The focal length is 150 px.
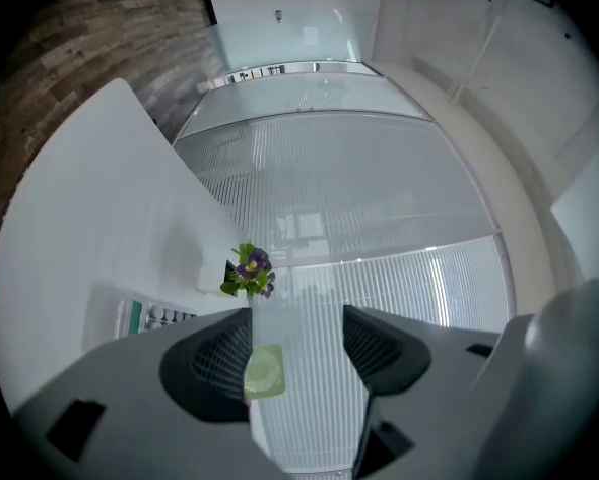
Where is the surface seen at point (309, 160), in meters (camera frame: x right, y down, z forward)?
(0.051, -0.418, 0.743)

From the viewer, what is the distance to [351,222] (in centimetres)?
63.9

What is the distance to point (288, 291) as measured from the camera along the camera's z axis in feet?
1.884

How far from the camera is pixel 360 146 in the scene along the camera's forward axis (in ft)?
2.495

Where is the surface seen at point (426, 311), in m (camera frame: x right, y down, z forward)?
(0.542, 0.309, 0.509)

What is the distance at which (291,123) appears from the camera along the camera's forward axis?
84.3 centimetres

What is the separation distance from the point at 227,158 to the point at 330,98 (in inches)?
36.74

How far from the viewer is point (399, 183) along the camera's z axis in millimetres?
684

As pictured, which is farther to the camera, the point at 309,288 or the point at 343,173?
the point at 343,173

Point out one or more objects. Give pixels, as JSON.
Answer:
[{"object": "calculator", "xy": [146, 316]}]

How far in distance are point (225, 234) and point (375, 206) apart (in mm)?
627

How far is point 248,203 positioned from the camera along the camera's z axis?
0.684 m

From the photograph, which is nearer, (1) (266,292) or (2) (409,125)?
(1) (266,292)

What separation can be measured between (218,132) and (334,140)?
0.791 metres

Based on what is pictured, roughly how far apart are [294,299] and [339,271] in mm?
206

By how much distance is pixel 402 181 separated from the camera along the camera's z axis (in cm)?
68.7

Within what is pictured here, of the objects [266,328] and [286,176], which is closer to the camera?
[266,328]

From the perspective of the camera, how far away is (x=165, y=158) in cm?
21.0
